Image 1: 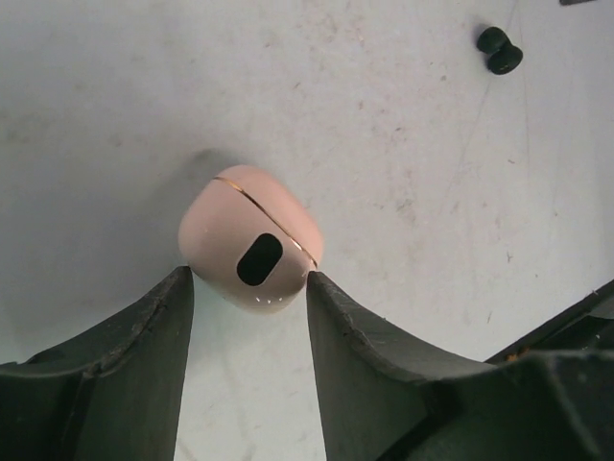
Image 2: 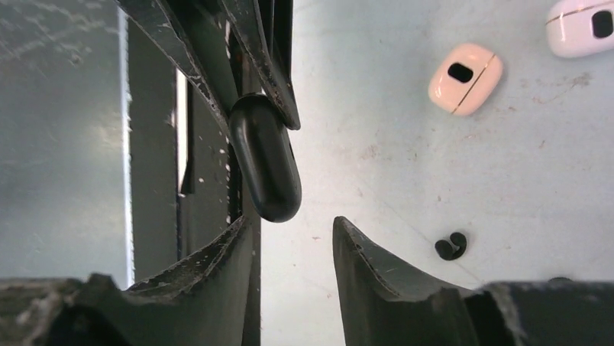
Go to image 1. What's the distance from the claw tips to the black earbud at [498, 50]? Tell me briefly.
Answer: 19.6 cm from the fingertips.
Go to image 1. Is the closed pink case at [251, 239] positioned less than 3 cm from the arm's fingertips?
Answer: yep
